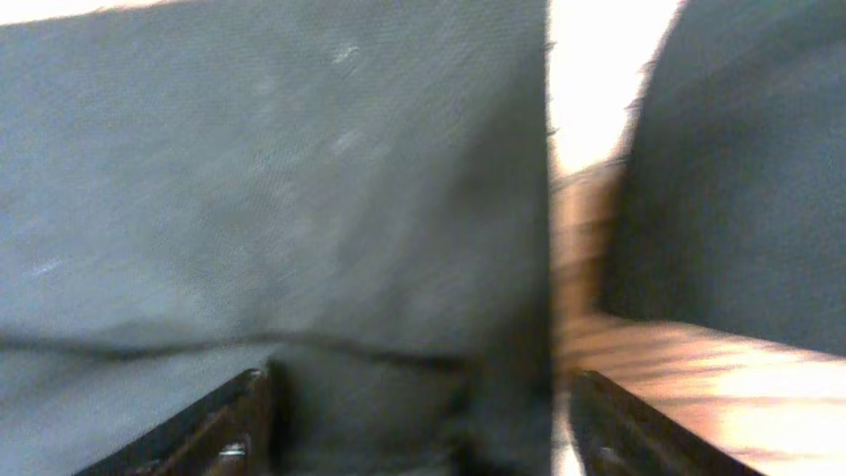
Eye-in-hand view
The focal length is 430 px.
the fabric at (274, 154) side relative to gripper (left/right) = Left.
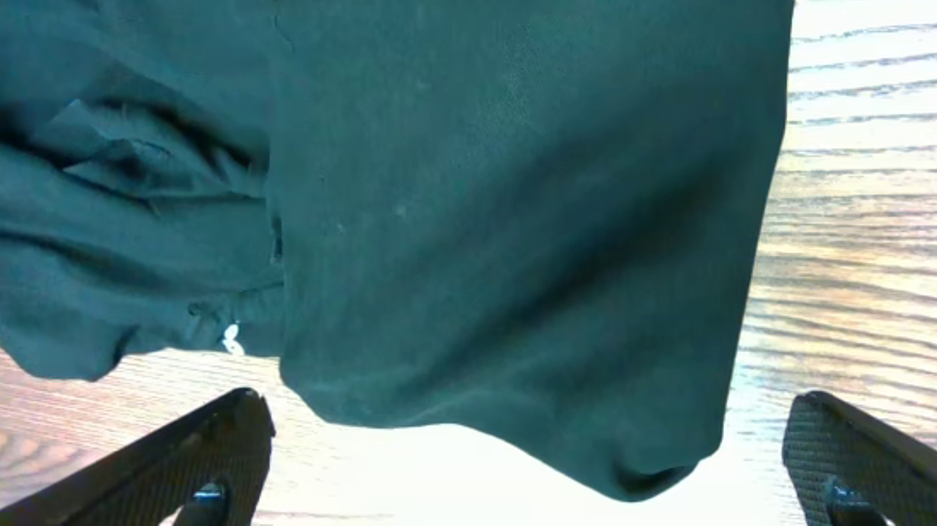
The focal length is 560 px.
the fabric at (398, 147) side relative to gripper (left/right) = Left.
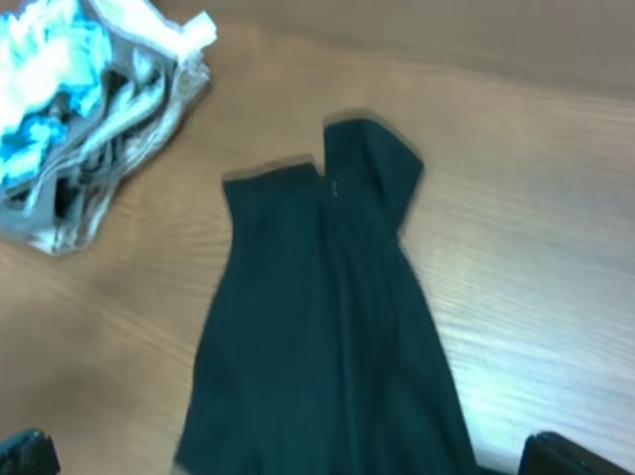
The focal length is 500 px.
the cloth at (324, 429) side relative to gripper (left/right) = Right.
